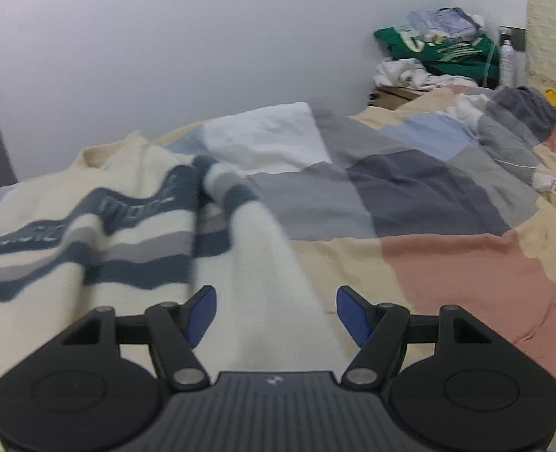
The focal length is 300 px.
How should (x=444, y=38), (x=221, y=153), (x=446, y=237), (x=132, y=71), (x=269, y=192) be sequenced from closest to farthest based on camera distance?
(x=446, y=237) < (x=269, y=192) < (x=221, y=153) < (x=444, y=38) < (x=132, y=71)

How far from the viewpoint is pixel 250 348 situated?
203 mm

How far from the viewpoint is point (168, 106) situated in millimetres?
1014

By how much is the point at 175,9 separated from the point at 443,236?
3.599 ft

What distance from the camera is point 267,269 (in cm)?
23.0

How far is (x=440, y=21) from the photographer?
30.39 inches

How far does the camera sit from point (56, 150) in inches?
39.28

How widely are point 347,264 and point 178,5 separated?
1072mm

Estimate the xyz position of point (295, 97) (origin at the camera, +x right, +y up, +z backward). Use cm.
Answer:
(6.8, 49.2, -106.8)

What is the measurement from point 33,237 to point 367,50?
1192 millimetres

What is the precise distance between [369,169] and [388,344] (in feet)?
1.21

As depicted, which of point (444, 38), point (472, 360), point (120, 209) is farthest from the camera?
point (444, 38)

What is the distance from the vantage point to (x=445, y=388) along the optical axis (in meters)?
0.05

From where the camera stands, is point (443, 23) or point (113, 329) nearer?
point (113, 329)

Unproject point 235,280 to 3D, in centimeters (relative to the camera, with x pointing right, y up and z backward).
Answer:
(-3.7, -4.7, -25.3)

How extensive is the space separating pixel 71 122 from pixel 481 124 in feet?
4.46

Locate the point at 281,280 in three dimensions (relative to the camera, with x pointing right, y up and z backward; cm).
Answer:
(0.3, -4.0, -22.0)

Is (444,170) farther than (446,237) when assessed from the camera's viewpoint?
Yes

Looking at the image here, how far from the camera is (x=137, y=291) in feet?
0.78

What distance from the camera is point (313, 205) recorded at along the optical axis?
0.35m

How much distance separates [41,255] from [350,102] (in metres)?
1.14

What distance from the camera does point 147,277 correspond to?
0.25 metres

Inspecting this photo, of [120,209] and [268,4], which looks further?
[268,4]
